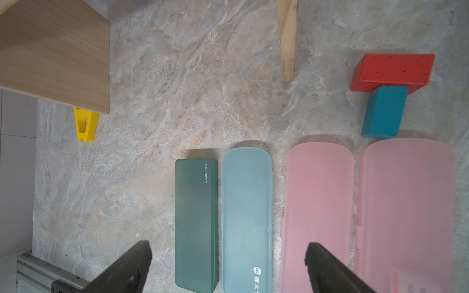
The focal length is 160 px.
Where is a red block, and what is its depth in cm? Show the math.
Location: (381, 69)
Opposite edges: (392, 54), (392, 85)
Size in the image = 85 - 54 = 31 px
Physical size ≈ 3.1 cm
Distance from the camera = focal length * physical size / size in the image = 160 * 3.1 / 31 = 16.0 cm
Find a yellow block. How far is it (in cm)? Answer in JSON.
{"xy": [85, 117], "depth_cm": 39.0}
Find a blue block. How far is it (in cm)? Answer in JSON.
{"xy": [386, 101], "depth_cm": 17.8}
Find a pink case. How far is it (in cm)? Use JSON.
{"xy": [316, 220], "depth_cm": 22.1}
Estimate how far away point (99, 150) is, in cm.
38.7
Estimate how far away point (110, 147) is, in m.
0.374
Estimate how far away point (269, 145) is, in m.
0.248
